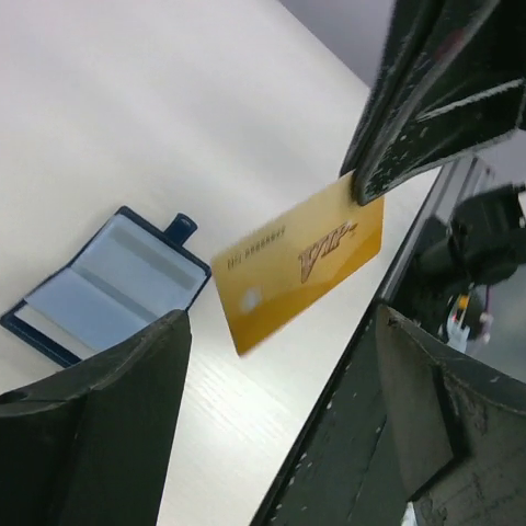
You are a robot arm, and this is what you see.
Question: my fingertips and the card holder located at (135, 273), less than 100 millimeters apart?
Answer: Nope.

